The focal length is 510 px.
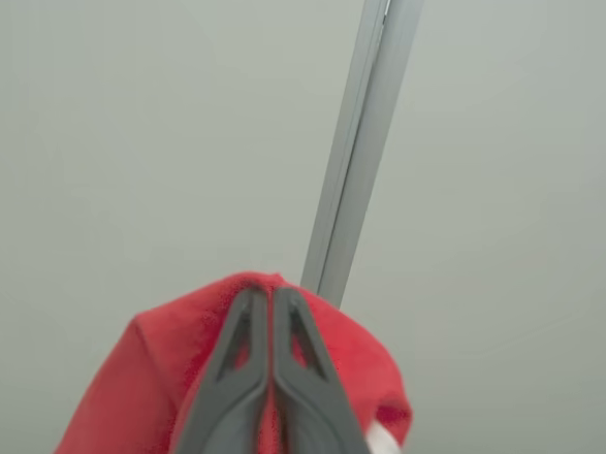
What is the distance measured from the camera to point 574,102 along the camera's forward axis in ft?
2.375

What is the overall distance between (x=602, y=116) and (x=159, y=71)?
0.614 meters

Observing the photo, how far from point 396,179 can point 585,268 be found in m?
0.390

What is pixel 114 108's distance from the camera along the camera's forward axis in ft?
1.789

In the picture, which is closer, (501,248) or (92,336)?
(92,336)

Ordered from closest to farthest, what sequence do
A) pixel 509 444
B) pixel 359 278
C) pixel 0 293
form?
pixel 0 293 → pixel 359 278 → pixel 509 444

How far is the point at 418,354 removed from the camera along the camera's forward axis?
781 mm

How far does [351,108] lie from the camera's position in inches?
24.78

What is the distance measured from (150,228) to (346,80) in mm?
293

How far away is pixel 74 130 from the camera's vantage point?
0.539 m

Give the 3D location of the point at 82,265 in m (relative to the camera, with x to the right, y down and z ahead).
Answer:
(-0.263, 0.046, 0.581)

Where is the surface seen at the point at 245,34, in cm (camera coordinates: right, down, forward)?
(-6.5, -21.0, 56.7)

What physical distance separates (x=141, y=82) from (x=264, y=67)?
13.7 centimetres

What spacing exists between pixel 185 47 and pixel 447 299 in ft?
1.660

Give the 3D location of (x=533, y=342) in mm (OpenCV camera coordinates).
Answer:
(385, 194, 845)

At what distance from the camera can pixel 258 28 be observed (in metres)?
0.569

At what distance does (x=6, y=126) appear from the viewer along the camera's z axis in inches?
20.33

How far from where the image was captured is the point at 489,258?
0.764m

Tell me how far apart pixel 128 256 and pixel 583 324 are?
0.756 meters

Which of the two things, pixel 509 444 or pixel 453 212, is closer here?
pixel 453 212

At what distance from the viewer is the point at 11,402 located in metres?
0.599

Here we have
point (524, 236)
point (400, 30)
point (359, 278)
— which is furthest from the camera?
point (524, 236)

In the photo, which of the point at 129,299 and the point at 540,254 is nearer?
the point at 129,299
